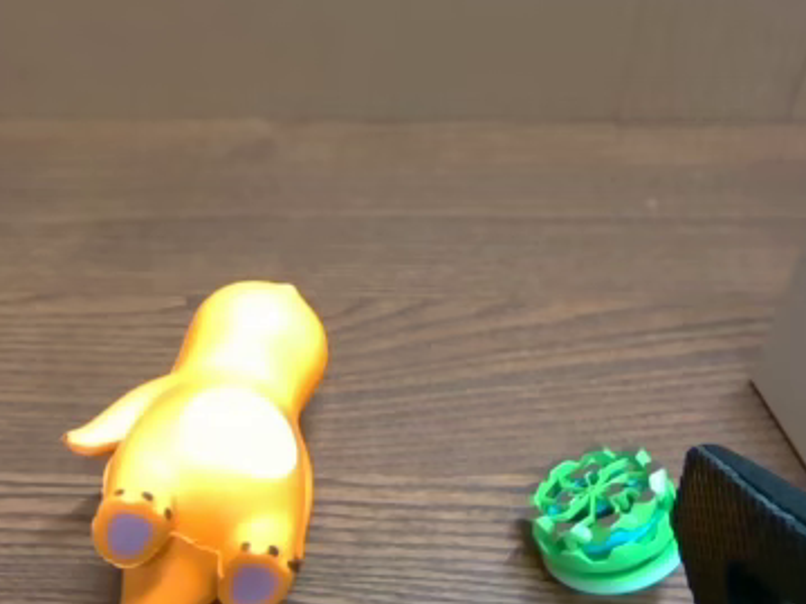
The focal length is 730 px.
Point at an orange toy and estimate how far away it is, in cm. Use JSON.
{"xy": [200, 522], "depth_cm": 21.7}
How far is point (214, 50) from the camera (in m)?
0.588
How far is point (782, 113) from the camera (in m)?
0.608
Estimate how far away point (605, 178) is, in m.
0.525
